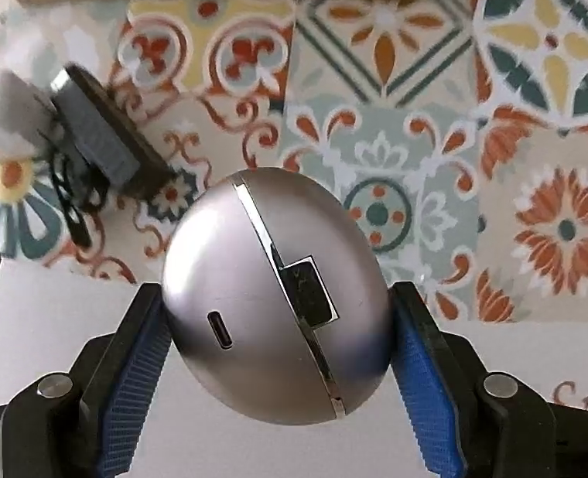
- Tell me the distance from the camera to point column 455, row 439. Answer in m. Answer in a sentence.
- The camera is 0.073 meters from point column 455, row 439.
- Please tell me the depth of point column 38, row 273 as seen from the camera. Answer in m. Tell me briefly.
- 0.208 meters or so.
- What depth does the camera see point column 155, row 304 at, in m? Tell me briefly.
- Around 0.109 meters.
